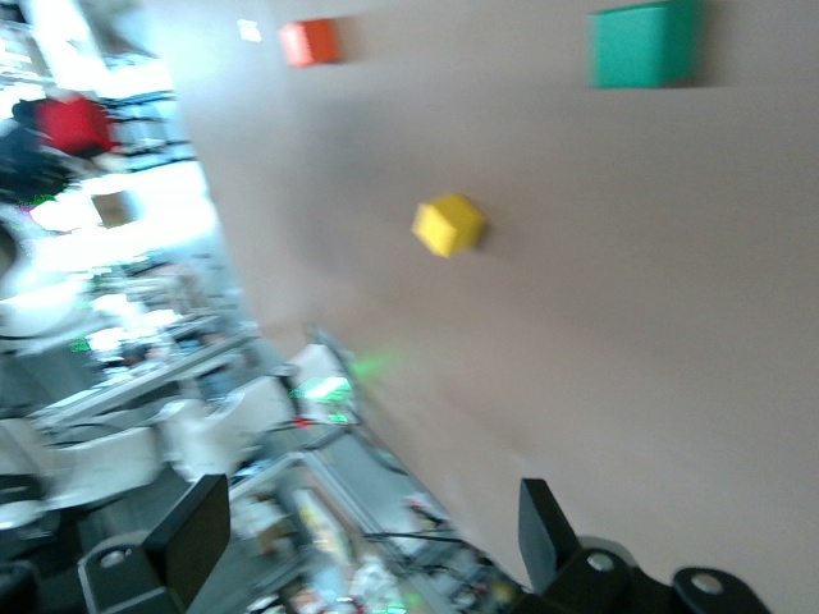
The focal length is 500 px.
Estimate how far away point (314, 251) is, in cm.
103.5
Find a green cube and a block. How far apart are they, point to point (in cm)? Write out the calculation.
Green cube: at (644, 44), depth ≈ 31.9 cm
Block: at (448, 224), depth ≈ 55.7 cm
Offset in the image plane ≈ 13.5 cm
Depth offset = 55.7 - 31.9 = 23.8 cm
Total distance = √(offset in the image plane² + depth offset²) = √(13.5² + 23.8²) = 27.4 cm
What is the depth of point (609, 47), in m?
0.34
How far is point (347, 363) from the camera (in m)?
1.14
